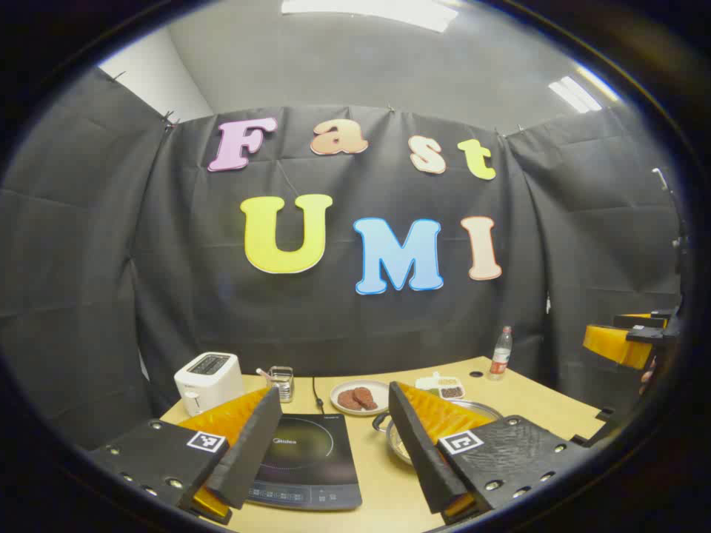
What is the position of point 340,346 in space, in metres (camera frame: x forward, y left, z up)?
(0.871, 0.055, -0.355)

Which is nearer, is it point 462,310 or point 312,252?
point 312,252

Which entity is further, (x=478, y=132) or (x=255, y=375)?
(x=478, y=132)

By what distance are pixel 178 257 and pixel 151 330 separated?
1.288 feet

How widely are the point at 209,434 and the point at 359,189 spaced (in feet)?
3.162

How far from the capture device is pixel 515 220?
40.24 inches

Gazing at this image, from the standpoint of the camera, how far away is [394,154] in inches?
37.56

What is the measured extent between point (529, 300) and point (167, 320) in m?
1.722

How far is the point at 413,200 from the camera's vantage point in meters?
0.953

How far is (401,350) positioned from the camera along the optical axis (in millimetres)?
910

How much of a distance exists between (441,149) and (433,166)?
0.487 ft

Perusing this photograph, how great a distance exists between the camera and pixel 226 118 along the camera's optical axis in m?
0.847

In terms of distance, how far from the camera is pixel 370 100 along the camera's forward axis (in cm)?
116.0

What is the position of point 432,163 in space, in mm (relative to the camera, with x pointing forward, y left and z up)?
(985, -371, 550)

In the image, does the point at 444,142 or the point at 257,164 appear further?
the point at 444,142

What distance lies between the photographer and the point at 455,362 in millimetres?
941

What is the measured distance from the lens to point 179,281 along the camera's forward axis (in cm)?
75.8

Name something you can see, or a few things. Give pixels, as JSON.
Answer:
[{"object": "cooktop", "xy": [307, 459]}]
